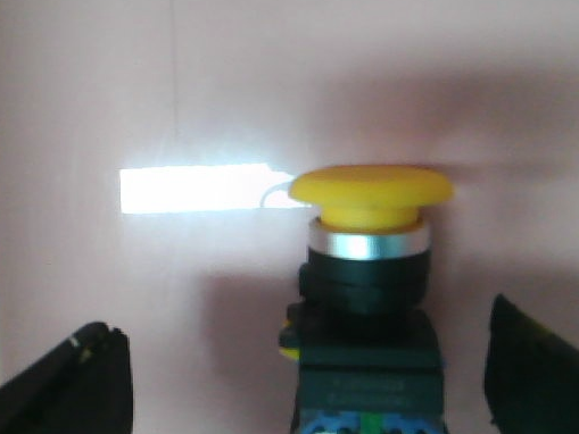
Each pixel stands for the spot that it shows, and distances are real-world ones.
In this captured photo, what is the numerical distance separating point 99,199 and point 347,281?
0.08 metres

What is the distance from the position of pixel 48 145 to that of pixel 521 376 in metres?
0.14

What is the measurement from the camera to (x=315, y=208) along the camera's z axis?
0.521 ft

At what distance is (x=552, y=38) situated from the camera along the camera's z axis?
15.1 cm

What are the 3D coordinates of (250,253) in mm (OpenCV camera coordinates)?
(-11, 11, 161)

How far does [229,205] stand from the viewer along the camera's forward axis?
161mm

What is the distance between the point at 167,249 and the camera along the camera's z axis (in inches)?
6.41

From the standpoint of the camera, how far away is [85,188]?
0.16m

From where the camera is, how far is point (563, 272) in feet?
0.51

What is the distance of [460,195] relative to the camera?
0.16 meters

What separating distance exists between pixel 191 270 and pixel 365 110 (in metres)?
0.07

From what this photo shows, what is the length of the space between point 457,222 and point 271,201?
5.3cm

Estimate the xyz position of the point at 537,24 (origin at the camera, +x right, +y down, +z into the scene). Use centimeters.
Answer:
(6.7, -5.2, 15.1)

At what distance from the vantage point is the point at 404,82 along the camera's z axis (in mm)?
155

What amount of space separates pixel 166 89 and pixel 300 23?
42mm

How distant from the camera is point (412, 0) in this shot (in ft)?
0.50

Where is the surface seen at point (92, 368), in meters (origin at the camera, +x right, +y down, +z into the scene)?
(-0.035, 0.027, 0.101)
